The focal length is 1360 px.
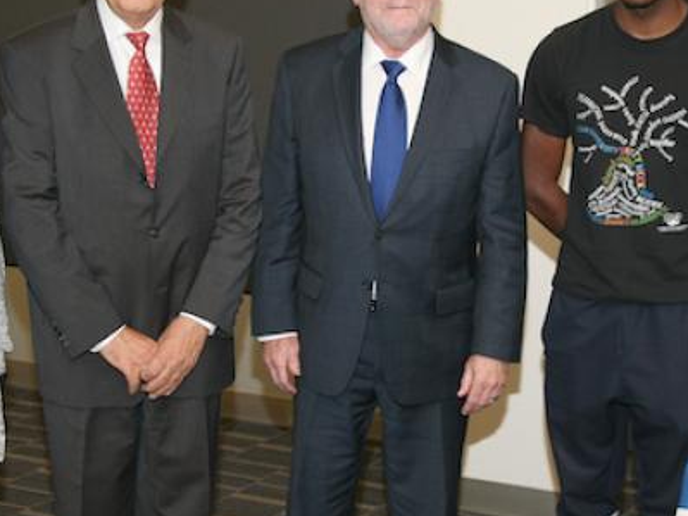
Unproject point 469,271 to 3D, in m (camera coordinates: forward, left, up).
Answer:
(3.23, -0.30, -0.03)

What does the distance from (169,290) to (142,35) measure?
589mm

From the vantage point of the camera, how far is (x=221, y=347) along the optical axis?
3.22 metres

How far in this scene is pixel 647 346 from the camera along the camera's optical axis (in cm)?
313

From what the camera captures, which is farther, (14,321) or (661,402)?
(14,321)

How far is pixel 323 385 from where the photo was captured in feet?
10.5

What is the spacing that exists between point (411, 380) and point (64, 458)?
820mm

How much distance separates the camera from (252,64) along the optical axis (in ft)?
18.1

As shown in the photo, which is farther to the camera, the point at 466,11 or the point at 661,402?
the point at 466,11

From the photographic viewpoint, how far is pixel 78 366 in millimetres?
3081

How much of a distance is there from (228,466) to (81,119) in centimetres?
253

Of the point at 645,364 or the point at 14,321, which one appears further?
the point at 14,321

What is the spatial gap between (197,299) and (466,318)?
0.63 metres

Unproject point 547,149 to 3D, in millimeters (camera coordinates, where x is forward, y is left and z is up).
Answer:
(3434, -508, 272)

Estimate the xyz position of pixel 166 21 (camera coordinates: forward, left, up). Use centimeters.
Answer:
(318, 42, 55)

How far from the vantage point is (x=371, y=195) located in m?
3.12

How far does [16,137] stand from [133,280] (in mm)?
413

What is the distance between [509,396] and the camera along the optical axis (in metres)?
4.72

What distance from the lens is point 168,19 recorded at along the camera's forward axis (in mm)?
3185

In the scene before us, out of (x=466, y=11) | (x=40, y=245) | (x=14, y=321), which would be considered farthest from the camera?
(x=14, y=321)

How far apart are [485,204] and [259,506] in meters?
2.04

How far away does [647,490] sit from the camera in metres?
3.23

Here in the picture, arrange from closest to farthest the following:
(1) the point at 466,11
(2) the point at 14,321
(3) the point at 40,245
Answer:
(3) the point at 40,245 → (1) the point at 466,11 → (2) the point at 14,321
